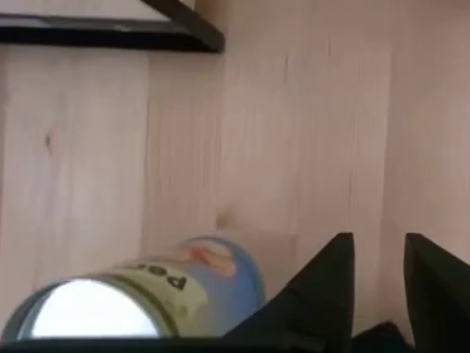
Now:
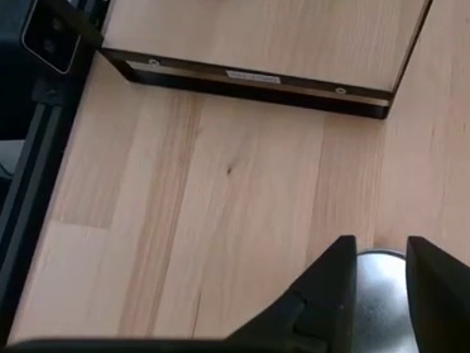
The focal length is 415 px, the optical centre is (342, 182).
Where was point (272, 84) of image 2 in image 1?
[48, 27]
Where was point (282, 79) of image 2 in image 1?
[47, 21]
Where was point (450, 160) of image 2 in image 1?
[310, 99]
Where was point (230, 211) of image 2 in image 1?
[55, 190]
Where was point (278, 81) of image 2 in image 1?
[48, 24]
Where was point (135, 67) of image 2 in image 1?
out of view
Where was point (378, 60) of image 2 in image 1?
out of view
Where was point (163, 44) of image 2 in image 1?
out of view
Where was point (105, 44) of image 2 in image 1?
out of view
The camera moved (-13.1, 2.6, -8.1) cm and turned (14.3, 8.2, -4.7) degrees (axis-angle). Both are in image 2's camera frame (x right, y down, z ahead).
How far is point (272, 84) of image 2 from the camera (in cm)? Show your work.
In image 1: (48, 27)
Lens distortion: too large to triangulate
Depth by eye ≈ 28.7 cm
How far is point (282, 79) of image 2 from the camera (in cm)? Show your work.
In image 1: (47, 21)
Lens distortion: too large to triangulate
Depth by eye ≈ 27.7 cm
